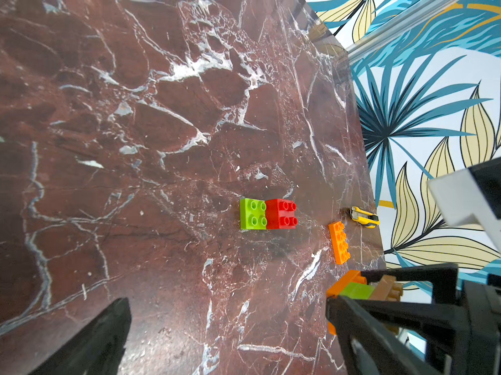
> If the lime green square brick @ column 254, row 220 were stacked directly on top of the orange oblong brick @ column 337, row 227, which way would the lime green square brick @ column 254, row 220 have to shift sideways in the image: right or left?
right
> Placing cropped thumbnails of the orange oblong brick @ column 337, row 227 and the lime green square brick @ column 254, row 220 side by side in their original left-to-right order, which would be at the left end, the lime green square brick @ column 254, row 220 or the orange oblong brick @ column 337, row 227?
the lime green square brick
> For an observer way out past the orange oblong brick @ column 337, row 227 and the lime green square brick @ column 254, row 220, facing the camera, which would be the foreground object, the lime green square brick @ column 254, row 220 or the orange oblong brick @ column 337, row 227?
the orange oblong brick
